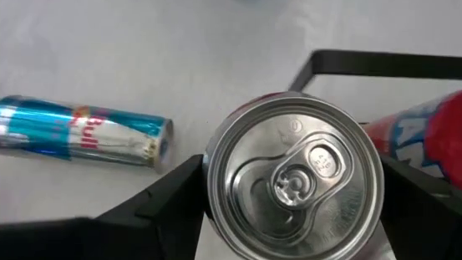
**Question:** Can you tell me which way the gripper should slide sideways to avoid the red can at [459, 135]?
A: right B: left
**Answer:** B

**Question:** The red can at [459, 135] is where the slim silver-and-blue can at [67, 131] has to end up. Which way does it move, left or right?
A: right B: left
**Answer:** A

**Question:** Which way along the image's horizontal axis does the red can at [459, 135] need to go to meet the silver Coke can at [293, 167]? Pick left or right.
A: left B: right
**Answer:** A

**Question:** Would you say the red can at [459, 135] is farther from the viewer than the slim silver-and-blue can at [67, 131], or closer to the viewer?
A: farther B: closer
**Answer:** B

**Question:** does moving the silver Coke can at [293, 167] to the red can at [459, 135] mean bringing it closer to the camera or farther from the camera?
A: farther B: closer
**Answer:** A

